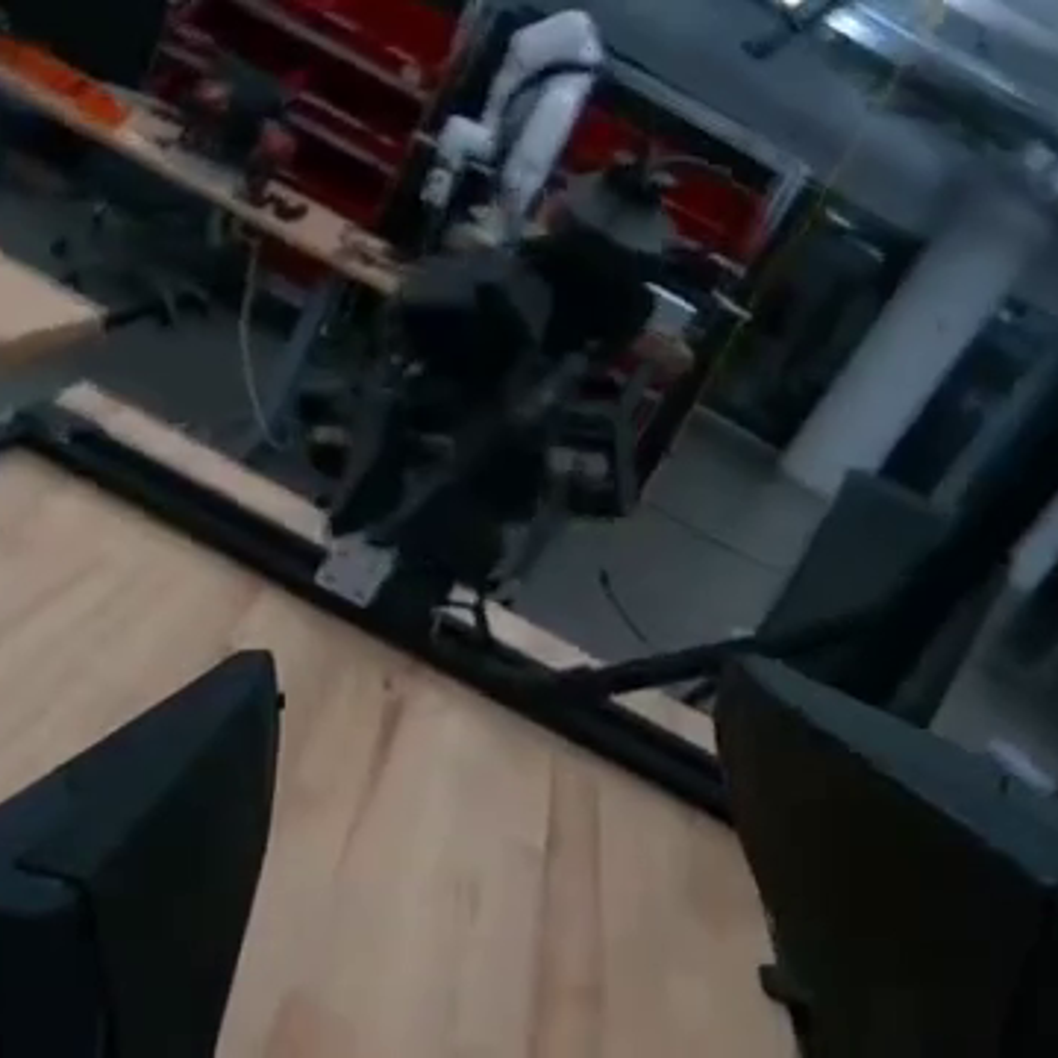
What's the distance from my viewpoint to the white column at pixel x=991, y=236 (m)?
4.692
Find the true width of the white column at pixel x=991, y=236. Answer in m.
0.445
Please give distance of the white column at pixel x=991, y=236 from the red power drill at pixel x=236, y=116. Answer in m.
3.797
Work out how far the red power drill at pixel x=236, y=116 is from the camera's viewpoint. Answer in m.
3.011
